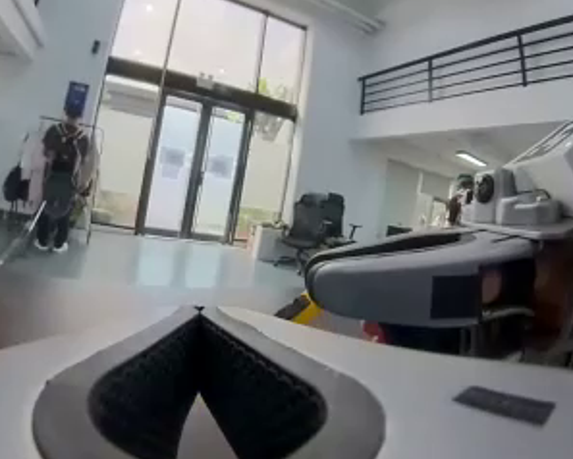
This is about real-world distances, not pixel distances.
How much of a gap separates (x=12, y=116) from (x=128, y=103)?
1.616m

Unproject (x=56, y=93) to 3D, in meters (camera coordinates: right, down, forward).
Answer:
(-2.835, -1.660, 2.621)

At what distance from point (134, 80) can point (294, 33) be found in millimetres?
3037

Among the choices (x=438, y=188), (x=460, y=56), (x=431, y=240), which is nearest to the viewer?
(x=431, y=240)

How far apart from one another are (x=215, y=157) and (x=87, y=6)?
2945 millimetres

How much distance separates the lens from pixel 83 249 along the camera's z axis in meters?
2.680

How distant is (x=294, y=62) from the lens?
15.427ft

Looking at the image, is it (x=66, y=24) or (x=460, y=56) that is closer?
(x=66, y=24)

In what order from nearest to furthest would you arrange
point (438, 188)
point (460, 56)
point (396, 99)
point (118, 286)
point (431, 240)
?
point (431, 240) < point (118, 286) < point (460, 56) < point (396, 99) < point (438, 188)

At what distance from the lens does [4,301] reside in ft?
1.405

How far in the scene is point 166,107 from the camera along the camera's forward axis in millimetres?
3713

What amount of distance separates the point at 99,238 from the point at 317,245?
9.752 ft

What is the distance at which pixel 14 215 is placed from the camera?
258.0 centimetres

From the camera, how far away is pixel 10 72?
2.179 meters

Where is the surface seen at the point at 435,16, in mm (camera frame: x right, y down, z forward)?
(2662, -3237, 3988)

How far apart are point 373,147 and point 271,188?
2.311 metres

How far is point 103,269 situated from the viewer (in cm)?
242.1

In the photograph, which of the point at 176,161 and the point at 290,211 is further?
the point at 290,211

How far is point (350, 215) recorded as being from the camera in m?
5.636

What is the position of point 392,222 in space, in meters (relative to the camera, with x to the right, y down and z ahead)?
(2.244, -0.101, 6.393)

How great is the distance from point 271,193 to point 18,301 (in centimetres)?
456.9

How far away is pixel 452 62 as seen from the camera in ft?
12.701

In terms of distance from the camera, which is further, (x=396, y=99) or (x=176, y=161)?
(x=396, y=99)
